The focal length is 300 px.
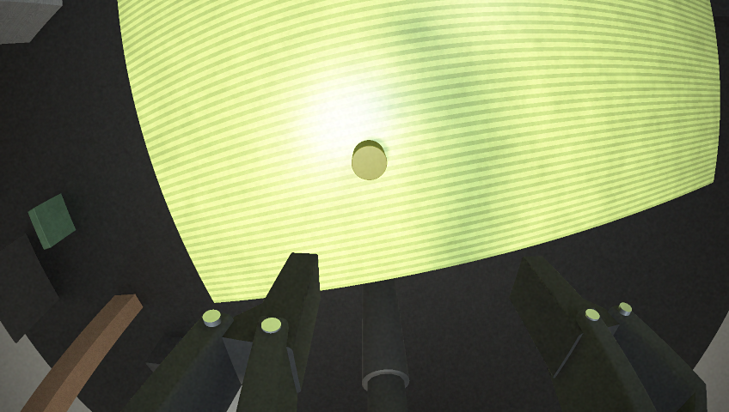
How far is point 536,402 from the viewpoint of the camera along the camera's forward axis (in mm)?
1653

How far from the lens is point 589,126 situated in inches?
13.14

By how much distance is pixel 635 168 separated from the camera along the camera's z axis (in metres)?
0.354

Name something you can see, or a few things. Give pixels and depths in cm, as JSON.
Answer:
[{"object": "cylinder", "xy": [369, 160], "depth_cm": 31.8}]

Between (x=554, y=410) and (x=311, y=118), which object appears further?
(x=554, y=410)

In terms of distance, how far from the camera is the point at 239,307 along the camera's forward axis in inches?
48.72

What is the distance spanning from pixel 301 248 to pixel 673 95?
0.694 metres

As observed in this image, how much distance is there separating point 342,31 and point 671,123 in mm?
582

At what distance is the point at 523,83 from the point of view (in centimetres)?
31.7

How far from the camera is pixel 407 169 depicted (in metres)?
0.361

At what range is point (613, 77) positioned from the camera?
304 millimetres

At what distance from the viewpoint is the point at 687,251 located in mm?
1182

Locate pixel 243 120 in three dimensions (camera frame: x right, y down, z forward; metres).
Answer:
(-0.148, -0.105, 0.336)

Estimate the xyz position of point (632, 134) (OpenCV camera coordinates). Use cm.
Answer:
(42.8, -11.5, 33.4)

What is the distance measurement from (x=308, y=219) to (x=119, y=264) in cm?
146.0

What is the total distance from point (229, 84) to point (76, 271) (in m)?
1.937
